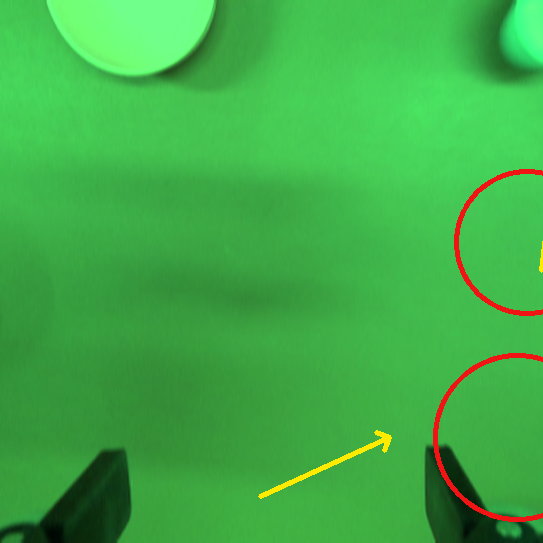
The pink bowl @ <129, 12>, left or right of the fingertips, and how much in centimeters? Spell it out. Left: fourteen centimetres.
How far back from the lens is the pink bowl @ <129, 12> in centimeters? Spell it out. Forty-two centimetres.
